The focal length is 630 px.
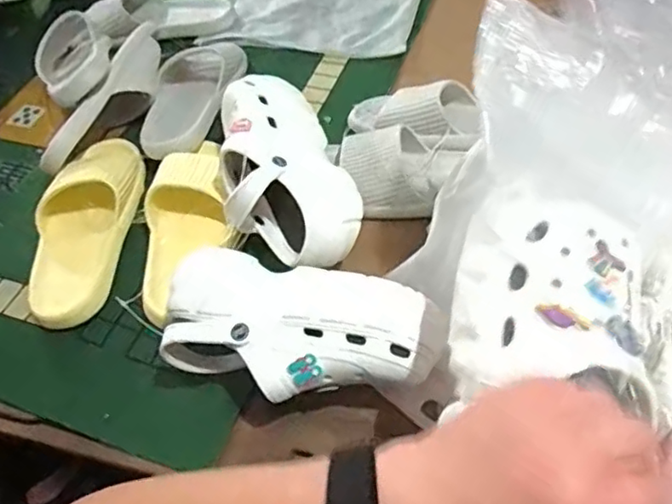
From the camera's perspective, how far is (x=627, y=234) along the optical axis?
0.436 m

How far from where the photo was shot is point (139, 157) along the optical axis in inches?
29.57

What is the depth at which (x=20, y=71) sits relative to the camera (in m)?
1.014

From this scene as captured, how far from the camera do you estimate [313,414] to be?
1.950 ft

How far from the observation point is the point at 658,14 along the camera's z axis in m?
0.801

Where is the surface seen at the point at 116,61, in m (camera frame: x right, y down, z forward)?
(-0.270, -0.234, 0.770)

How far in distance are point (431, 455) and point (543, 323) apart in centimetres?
12.7

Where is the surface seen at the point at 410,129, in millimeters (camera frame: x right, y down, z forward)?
(85, -140, 717)

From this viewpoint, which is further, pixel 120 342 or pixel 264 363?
pixel 120 342

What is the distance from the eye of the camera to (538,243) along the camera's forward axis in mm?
430

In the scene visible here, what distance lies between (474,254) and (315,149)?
0.272m

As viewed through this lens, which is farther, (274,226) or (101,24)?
(101,24)

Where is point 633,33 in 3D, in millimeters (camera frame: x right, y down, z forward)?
(358, -263, 754)

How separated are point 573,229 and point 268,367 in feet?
0.862

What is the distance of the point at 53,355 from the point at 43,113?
0.409m

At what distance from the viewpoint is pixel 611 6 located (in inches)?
31.70

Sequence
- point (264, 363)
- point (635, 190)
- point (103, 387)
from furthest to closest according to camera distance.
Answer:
point (103, 387) > point (264, 363) > point (635, 190)

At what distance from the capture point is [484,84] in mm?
476

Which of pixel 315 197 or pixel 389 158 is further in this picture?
pixel 389 158

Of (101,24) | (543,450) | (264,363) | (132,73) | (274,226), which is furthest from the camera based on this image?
(101,24)

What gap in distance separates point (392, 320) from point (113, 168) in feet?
1.274

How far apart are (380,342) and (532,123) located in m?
0.208

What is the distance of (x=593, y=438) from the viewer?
11.02 inches
